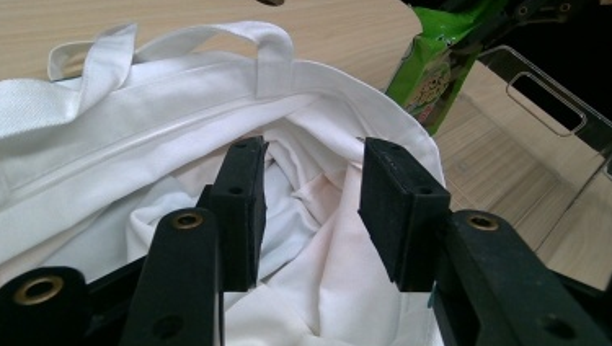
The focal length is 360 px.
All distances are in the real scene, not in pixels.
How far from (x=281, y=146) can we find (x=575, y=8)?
213mm

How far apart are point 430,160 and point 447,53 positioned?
0.088m

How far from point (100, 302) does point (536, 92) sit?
584 millimetres

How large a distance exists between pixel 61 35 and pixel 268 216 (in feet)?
0.866

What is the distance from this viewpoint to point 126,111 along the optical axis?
0.631ft

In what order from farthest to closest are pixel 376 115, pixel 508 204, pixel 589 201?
pixel 589 201 → pixel 508 204 → pixel 376 115

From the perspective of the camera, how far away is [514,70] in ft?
1.435

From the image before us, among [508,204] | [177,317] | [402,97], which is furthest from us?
[508,204]

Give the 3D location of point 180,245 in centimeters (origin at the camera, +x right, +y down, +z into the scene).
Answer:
(-2.4, 1.4, 6.6)

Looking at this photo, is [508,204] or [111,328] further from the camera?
[508,204]

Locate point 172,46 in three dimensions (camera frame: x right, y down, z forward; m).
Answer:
(-0.086, -0.082, 0.223)

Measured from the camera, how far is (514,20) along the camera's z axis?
0.243 m

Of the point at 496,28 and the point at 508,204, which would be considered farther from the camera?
the point at 508,204

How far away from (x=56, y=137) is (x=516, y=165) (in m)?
0.443

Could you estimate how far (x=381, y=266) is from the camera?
23.2cm

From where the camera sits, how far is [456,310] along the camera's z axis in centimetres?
7.5

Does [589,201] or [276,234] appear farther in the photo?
[589,201]

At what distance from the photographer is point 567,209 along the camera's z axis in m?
0.397

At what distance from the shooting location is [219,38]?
38.6 cm

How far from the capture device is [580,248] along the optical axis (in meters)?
0.366

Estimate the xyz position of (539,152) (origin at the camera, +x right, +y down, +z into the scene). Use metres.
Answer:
(0.288, -0.025, 0.448)

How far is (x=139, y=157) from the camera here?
20.6 cm

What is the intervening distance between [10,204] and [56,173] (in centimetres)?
2.3
